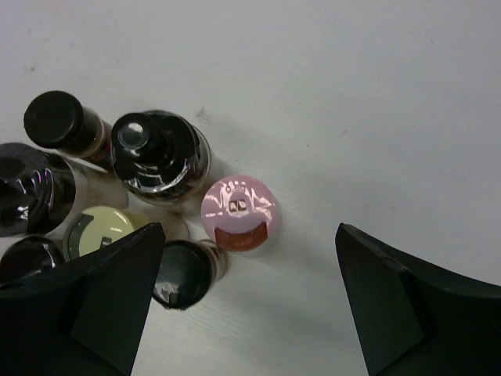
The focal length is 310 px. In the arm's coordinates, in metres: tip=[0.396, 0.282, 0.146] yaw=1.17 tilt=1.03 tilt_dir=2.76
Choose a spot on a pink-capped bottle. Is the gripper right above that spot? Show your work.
Pink-capped bottle: pixel (239, 205)
Where the gripper would land: (251, 231)
Offset right in the picture: about -0.008 m
Offset up in the picture: about 0.015 m
Picture right, in the arm's axes = (cos(yaw), sin(yaw)) = (cos(1.17), sin(1.17)) = (0.390, 0.921)
Picture up, in the arm's axes = (-sin(yaw), cos(yaw)) = (-0.921, 0.390)
Move = offset right * picture right + offset up * picture up = -0.008 * (0.390, 0.921) + 0.015 * (-0.921, 0.390) = (-0.017, -0.002) m
New position = tip + move = (0.396, 0.282) + (-0.017, -0.002) = (0.379, 0.280) m
Distance to move = sqrt((-0.017)^2 + (-0.002)^2) = 0.017 m
Lined up (within 0.02 m)? 0.017 < 0.02, so yes
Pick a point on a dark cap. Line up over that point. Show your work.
Dark cap: pixel (185, 277)
Where the gripper would land: (251, 231)
Offset right in the picture: about -0.040 m
Offset up in the picture: about -0.027 m
Picture right, in the arm's axes = (cos(yaw), sin(yaw)) = (cos(1.17), sin(1.17)) = (0.390, 0.921)
Picture up, in the arm's axes = (-sin(yaw), cos(yaw)) = (-0.921, 0.390)
Move = offset right * picture right + offset up * picture up = -0.040 * (0.390, 0.921) + (-0.027) * (-0.921, 0.390) = (0.009, -0.047) m
New position = tip + move = (0.396, 0.282) + (0.009, -0.047) = (0.405, 0.235) m
Distance to move = sqrt(0.009^2 + (-0.047)^2) = 0.048 m
Already lined up (within 0.02 m)? 0.048 >= 0.02, so no
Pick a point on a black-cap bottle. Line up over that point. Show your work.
Black-cap bottle: pixel (45, 188)
Where the gripper would land: (251, 231)
Offset right in the picture: about -0.128 m
Offset up in the picture: about 0.027 m
Picture right, in the arm's axes = (cos(yaw), sin(yaw)) = (cos(1.17), sin(1.17)) = (0.390, 0.921)
Picture up, in the arm's axes = (-sin(yaw), cos(yaw)) = (-0.921, 0.390)
Move = offset right * picture right + offset up * picture up = -0.128 * (0.390, 0.921) + 0.027 * (-0.921, 0.390) = (-0.075, -0.107) m
New position = tip + move = (0.396, 0.282) + (-0.075, -0.107) = (0.321, 0.175) m
Distance to move = sqrt((-0.075)^2 + (-0.107)^2) = 0.131 m
Already lined up (within 0.02 m)? 0.131 >= 0.02, so no
